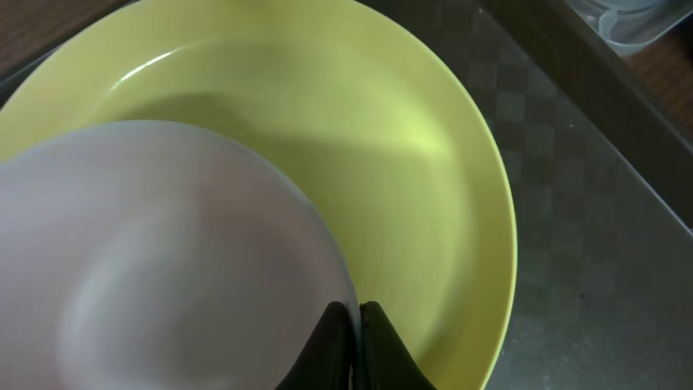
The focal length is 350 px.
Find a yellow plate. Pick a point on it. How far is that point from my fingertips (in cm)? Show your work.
Where the fingertips would meet: at (345, 320), depth ≈ 9.5 cm
Yellow plate: at (299, 75), depth ≈ 14.4 cm
Ahead = object depth − fingertip depth = 14.4 − 9.5 = 4.9 cm
Right of the fingertips ≈ -1.9 cm
Down from the fingertips ≈ -8.3 cm
Distance = √(ahead² + right² + down²) = √(4.9² + (-1.9)² + (-8.3)²) = 9.8 cm
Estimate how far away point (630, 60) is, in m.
0.145
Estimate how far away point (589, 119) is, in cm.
14.3
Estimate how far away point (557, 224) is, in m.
0.137
